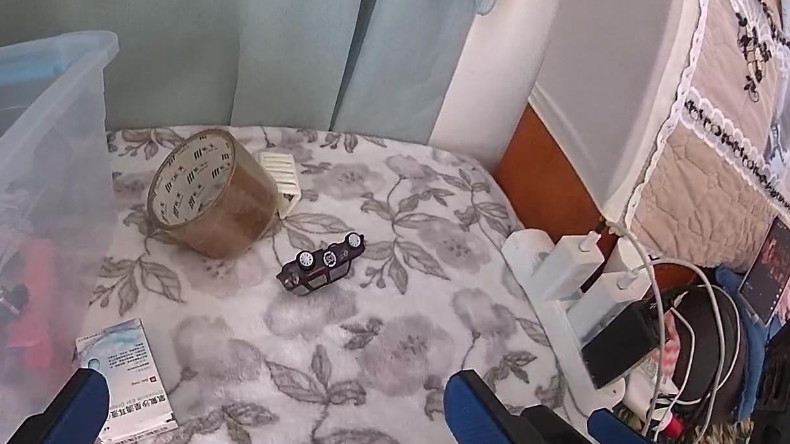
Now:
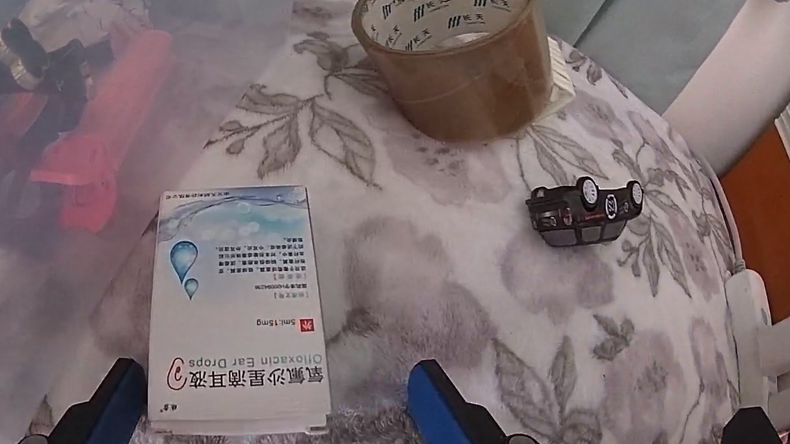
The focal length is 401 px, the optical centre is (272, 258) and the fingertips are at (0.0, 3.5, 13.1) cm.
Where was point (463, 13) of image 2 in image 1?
[209, 178]
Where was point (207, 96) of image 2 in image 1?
[81, 273]
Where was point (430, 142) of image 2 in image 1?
[213, 262]
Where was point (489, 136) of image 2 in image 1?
[246, 244]
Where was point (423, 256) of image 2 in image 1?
[215, 330]
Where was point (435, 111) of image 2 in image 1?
[207, 246]
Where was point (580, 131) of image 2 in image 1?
[330, 202]
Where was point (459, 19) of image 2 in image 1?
[208, 183]
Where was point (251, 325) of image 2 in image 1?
[130, 386]
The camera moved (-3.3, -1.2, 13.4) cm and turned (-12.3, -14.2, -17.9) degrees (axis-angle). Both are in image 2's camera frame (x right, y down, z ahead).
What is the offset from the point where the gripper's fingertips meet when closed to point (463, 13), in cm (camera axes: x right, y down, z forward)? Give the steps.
Same point in image 1: (209, 178)
Lens distortion: too large to triangulate
Estimated depth ≈ 16.7 cm
Right of the camera ≈ 10.2 cm
Down from the camera ≈ -13.1 cm
From the fingertips = (right, down, depth) − fingertips = (10.2, -13.1, 16.7) − (0.0, 3.5, 13.1) = (10.2, -16.6, 3.6) cm
If I closed now, would that point be between the fingertips? no
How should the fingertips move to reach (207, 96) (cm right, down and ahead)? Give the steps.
Same point in image 1: (81, 273)
Lens distortion: too large to triangulate
Estimated depth ≈ 14.5 cm
Right of the camera ≈ -2.6 cm
Down from the camera ≈ -6.3 cm
From the fingertips = (right, down, depth) − fingertips = (-2.6, -6.3, 14.5) − (0.0, 3.5, 13.1) = (-2.6, -9.8, 1.4) cm
If I closed now, would that point be between the fingertips? no
